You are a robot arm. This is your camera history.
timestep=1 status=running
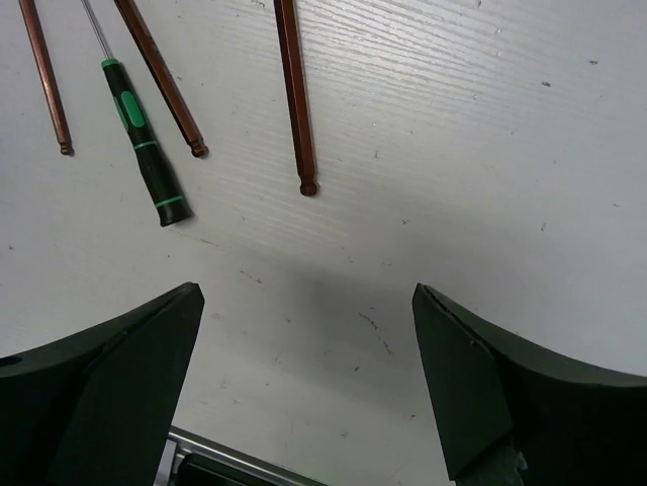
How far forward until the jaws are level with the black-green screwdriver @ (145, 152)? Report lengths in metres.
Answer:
About 0.106 meters, forward only.
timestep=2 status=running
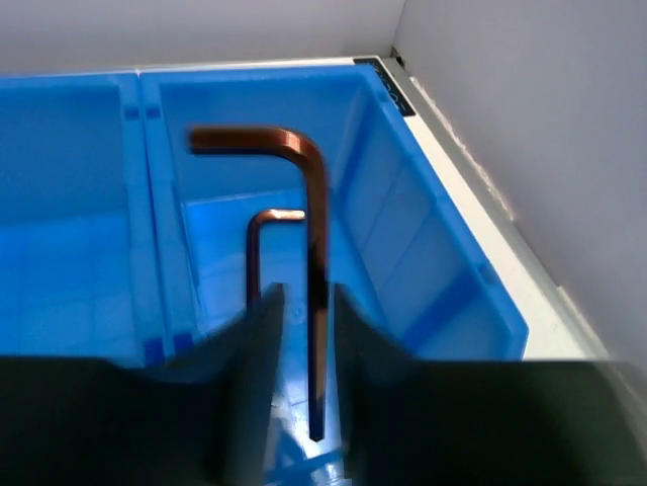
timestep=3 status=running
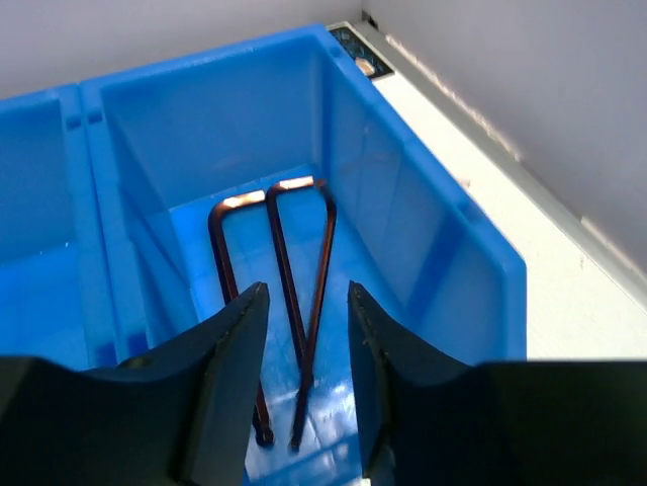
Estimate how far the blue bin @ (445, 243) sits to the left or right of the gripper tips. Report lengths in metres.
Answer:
Just about 0.063 meters right.
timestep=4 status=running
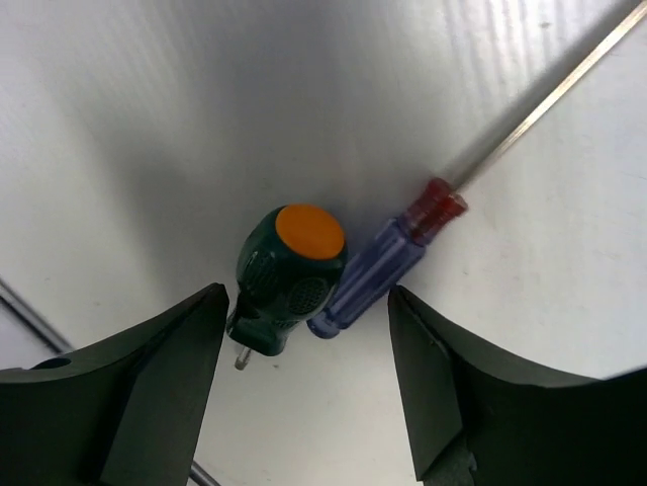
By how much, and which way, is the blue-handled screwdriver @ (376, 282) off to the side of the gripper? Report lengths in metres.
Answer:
Something like 0.025 meters right.
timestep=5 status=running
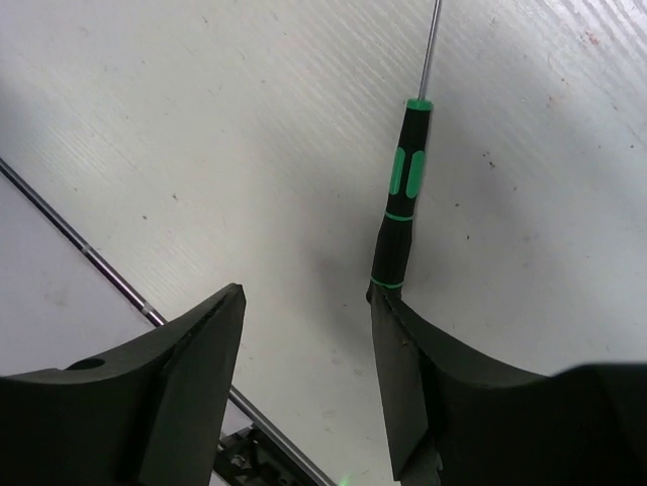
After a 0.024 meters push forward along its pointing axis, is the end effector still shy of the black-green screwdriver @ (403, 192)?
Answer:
yep
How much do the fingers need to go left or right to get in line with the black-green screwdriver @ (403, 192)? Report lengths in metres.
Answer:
0.041 meters right, more or less.
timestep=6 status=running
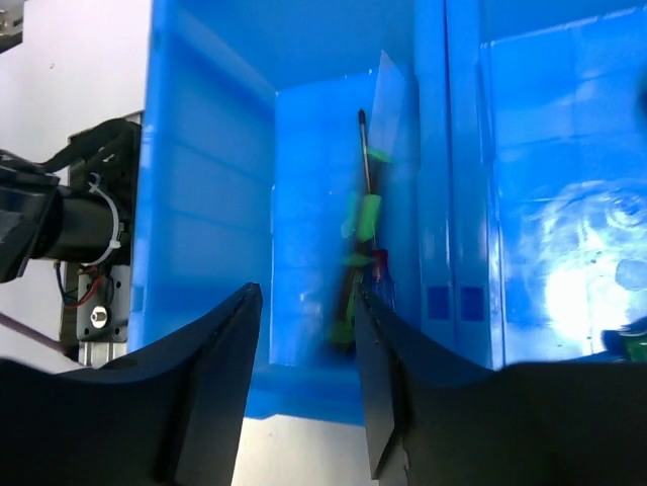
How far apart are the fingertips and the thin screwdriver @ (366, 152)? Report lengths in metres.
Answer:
About 0.144 meters from the thin screwdriver @ (366, 152).
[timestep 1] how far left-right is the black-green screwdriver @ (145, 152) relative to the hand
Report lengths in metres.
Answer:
Probably 0.098 meters left.
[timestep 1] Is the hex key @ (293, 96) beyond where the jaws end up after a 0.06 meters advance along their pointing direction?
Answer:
yep
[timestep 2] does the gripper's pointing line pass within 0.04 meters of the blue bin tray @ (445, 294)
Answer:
nope
